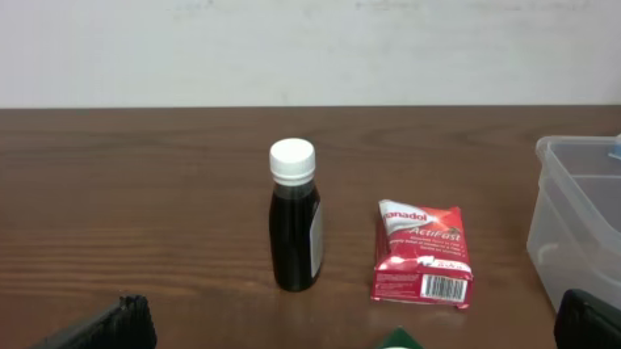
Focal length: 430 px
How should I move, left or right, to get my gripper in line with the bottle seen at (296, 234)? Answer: Left.
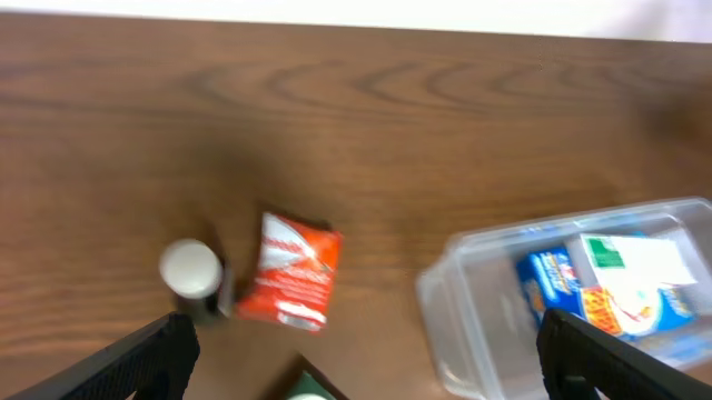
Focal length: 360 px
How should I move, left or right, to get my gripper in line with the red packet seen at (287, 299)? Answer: Left.
